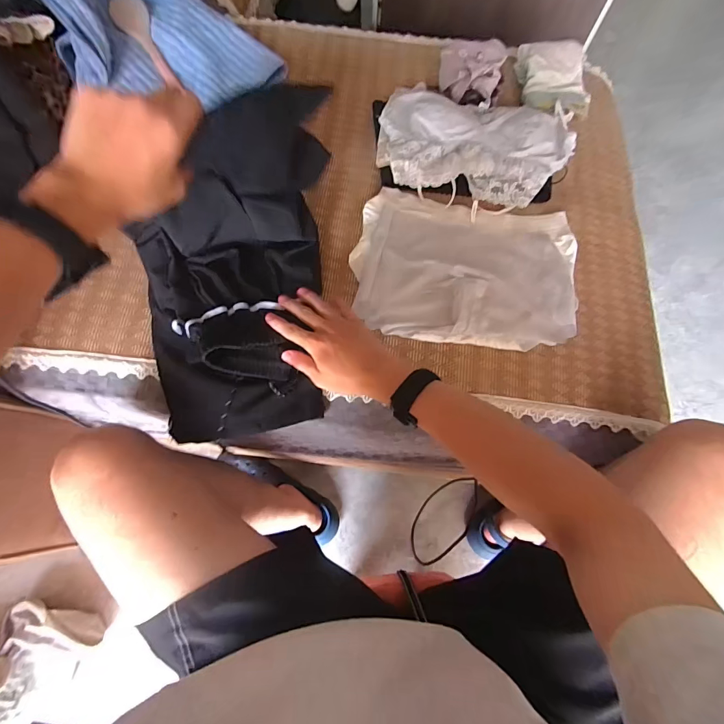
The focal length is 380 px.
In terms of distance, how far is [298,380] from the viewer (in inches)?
20.53

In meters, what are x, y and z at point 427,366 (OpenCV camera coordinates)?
(0.093, 0.006, 0.543)

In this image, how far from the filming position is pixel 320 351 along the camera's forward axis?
1.535ft

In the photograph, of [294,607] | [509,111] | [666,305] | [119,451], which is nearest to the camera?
[119,451]

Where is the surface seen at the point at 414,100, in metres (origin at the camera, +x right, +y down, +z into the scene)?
(0.084, -0.423, 0.617)

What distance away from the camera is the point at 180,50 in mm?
685

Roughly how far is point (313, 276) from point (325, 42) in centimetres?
55.0

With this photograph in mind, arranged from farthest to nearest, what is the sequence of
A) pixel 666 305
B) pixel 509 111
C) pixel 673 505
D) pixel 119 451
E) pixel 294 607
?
1. pixel 666 305
2. pixel 509 111
3. pixel 294 607
4. pixel 119 451
5. pixel 673 505

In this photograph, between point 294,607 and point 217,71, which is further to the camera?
point 217,71

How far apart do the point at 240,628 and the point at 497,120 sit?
31.49 inches

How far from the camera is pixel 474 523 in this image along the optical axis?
32.89 inches

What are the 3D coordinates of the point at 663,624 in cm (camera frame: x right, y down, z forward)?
(17.0, 14.8, 21.5)

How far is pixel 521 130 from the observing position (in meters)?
0.606

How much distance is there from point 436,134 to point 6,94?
26.05 inches

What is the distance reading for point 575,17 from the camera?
1.062 meters

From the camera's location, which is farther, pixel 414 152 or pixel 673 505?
pixel 414 152

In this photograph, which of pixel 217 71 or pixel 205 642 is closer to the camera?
pixel 205 642

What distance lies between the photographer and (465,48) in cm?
70.5

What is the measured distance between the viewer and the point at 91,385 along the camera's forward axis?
1.757 feet

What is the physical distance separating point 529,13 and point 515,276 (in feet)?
3.218

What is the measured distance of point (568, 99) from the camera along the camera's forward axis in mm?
698

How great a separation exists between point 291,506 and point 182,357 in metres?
0.367

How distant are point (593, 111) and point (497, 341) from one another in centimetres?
58.6
